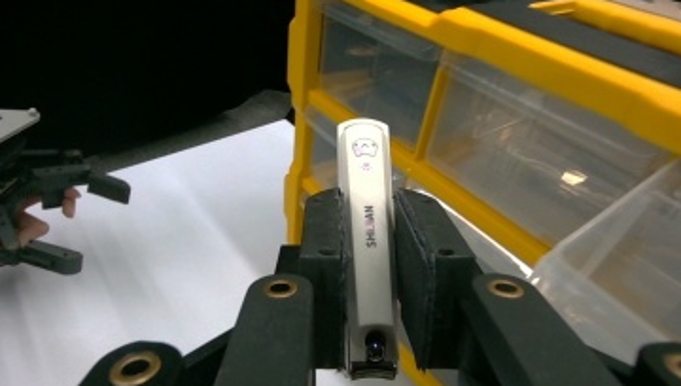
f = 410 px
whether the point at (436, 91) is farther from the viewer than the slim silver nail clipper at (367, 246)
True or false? true
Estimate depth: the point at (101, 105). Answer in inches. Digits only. 48.1
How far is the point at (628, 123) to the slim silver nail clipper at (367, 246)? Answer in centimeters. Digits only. 14.5
